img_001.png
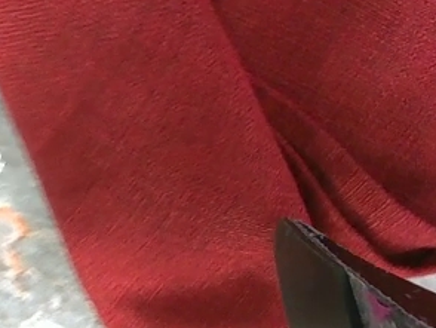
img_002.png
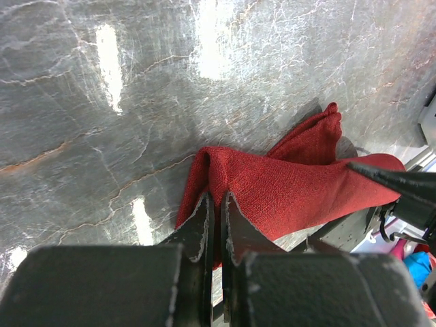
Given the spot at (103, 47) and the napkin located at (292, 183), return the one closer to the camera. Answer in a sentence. That would be the spot at (103, 47).
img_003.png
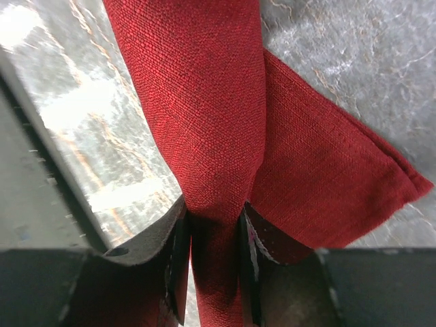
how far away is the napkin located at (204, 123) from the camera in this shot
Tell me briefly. About 3.9 inches from the camera.
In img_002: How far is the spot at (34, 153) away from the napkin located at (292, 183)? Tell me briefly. Approximately 5.5 inches.
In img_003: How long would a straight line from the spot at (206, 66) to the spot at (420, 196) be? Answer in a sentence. The distance is about 4.5 inches.
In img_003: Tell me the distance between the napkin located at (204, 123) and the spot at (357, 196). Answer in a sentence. That's roughly 3.4 inches.
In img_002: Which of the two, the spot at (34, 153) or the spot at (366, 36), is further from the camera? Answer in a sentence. It's the spot at (366, 36).
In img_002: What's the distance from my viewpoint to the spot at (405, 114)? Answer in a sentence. I'd say 13.5 inches.
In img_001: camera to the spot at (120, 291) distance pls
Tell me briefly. Around 6.7 inches.
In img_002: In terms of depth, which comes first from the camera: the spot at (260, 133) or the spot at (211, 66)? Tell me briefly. Closer: the spot at (211, 66)
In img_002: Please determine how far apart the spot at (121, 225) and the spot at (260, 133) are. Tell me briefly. 3.9 inches or so.
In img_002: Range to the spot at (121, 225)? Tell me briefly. Around 5.3 inches.
